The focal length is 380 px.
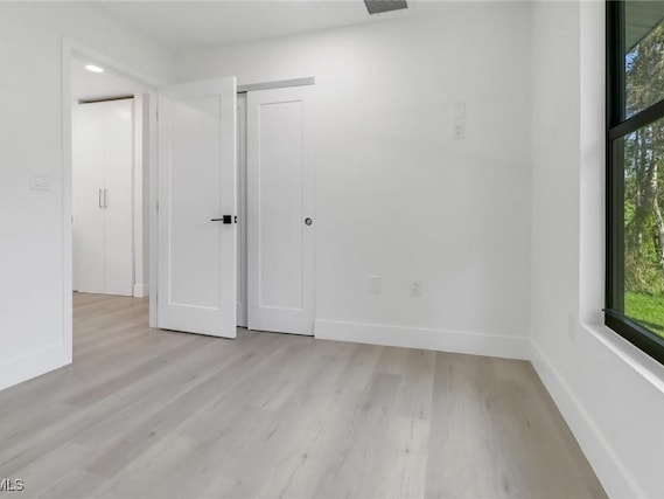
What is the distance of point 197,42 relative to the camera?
318cm

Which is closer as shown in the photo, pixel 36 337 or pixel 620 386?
pixel 620 386

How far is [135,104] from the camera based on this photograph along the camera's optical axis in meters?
4.60

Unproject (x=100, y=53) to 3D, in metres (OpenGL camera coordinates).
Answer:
(-1.64, 1.39, -2.62)

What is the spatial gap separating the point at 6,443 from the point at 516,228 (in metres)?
2.99

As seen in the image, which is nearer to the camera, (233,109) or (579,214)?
(579,214)

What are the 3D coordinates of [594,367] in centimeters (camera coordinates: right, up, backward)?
(100, -45, -148)

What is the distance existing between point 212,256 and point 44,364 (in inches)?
50.3

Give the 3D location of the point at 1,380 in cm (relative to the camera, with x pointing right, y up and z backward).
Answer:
(-181, -72, -200)

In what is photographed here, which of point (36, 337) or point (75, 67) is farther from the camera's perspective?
point (75, 67)

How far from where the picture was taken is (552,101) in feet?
6.81

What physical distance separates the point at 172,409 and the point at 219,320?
118 cm

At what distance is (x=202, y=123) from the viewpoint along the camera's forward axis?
3.01 m

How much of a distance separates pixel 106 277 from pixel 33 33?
3.28 m

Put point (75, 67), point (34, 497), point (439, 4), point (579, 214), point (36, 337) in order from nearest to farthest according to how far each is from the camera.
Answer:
point (34, 497), point (579, 214), point (36, 337), point (439, 4), point (75, 67)

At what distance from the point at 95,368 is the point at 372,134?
2.48 meters

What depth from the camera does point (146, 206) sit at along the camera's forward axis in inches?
182

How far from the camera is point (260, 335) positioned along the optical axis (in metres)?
3.08

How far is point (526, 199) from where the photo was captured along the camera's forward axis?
262cm

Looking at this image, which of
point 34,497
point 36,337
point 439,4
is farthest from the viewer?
point 439,4

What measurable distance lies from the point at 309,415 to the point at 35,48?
2.60 m

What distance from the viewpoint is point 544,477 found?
138 cm

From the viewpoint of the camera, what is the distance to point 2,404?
184 cm
